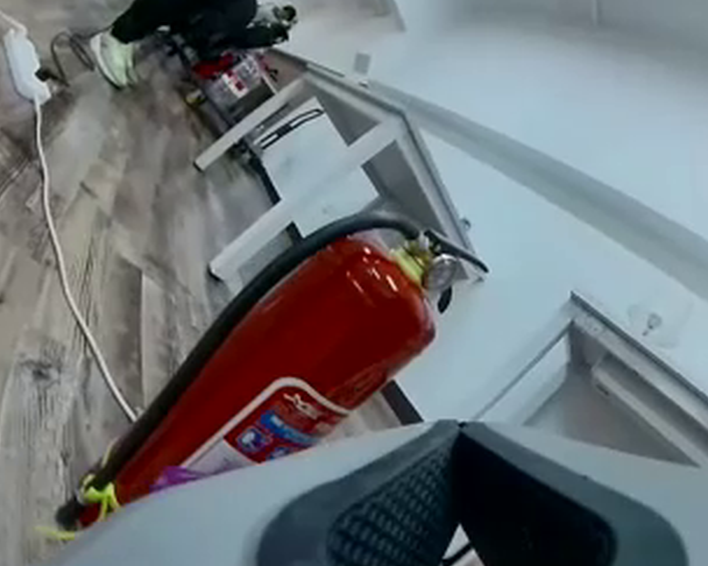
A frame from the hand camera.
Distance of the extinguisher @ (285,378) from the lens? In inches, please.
approximately 10.6 in
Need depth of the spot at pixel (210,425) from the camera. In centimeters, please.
approximately 27.7 cm
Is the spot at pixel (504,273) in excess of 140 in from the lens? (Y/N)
N
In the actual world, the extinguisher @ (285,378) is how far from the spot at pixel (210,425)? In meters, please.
approximately 0.076 m
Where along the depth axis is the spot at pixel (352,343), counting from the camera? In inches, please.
approximately 10.6 in
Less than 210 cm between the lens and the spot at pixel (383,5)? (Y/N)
N
